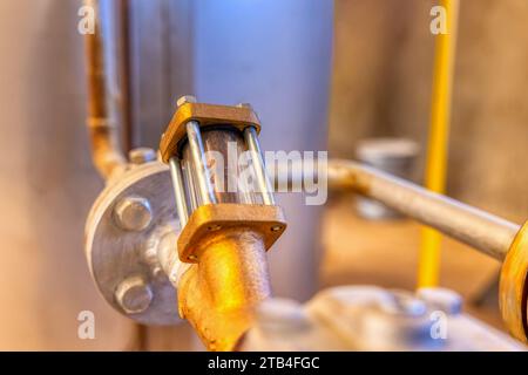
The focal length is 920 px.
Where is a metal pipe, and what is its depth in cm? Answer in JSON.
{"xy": [427, 206], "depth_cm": 77.3}
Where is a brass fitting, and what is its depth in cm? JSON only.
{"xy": [218, 223], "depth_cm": 58.0}
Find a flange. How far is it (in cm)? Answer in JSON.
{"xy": [135, 244], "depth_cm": 74.4}
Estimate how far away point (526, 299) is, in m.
0.611
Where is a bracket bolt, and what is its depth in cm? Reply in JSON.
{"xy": [133, 213], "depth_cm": 73.0}
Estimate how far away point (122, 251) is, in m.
0.743
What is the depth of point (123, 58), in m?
0.996
